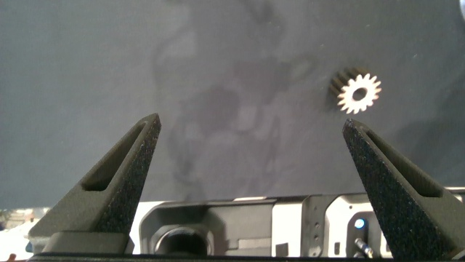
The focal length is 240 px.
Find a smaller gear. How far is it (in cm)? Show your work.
Location: (354, 86)
Edge pixels: (347, 70), (366, 108)
Size in pixels = √((366 - 347)² + (108 - 70)²) = 42 px
True size ≈ 4.3 cm
Distance = focal length × true size / size in pixels = 240 × 4.3 / 42 = 24.6 cm
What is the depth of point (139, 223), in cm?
38.5
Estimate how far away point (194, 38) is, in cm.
21.3
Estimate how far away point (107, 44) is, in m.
0.21
